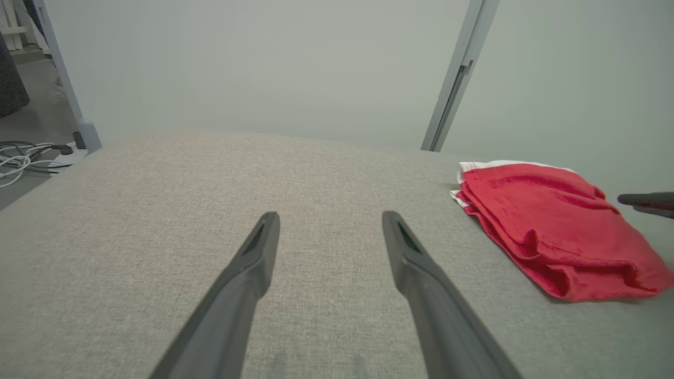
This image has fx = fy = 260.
Which lies at the greater depth: the surface at 455,310 or the surface at 507,234? the surface at 507,234
Which lies at the greater depth: the garment seen at 552,226 or the surface at 503,32? the surface at 503,32
Which lies at the greater depth: the surface at 466,51 or the surface at 270,325? the surface at 466,51
I'd like the distance from the camera to the surface at 501,88. roughly 68.2 centimetres
Distance of the surface at 348,72 from the lens? roughly 65.1 centimetres
Please compute the straight-line distance between the surface at 348,72 and the garment seen at 552,226. roughly 56.4 centimetres
